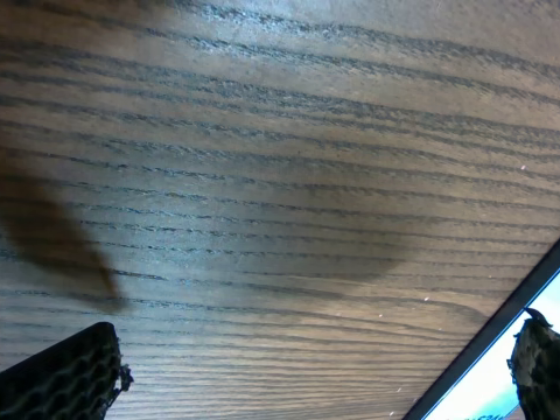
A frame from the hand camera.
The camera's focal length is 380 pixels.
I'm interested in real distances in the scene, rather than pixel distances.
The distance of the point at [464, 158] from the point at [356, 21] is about 5.4 cm.
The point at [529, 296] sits 15.2 cm from the camera.
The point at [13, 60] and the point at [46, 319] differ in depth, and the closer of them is the point at [13, 60].
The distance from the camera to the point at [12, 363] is 10.6 cm.
